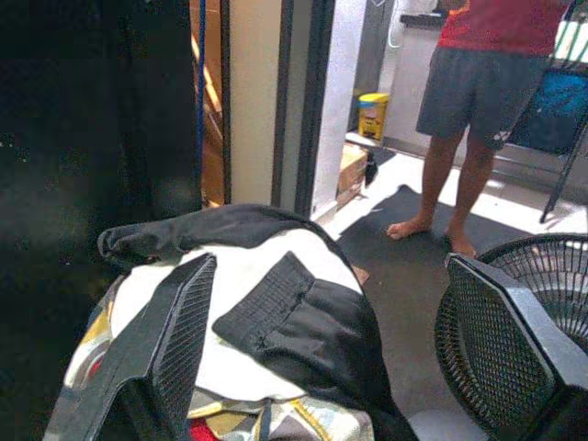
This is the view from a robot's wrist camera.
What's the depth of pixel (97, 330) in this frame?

about 41.4 centimetres

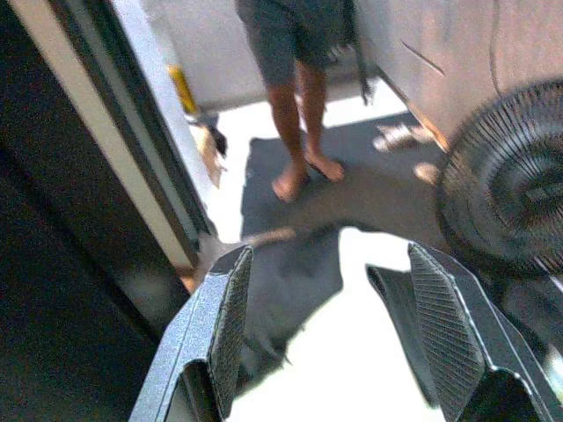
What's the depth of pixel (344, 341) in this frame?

about 32.6 centimetres

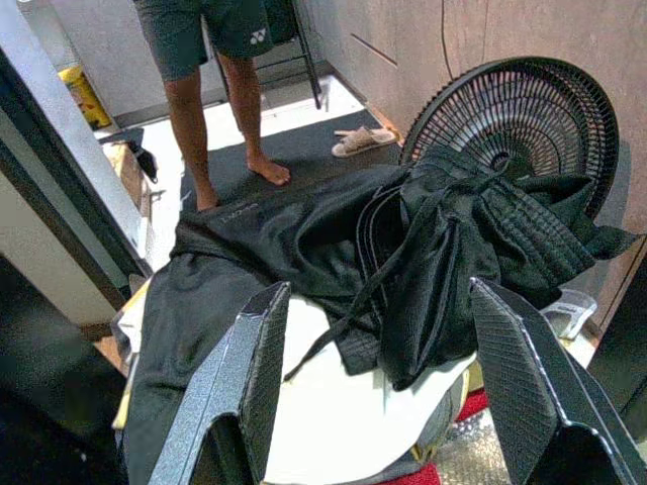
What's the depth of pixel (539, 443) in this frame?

about 7.2 centimetres

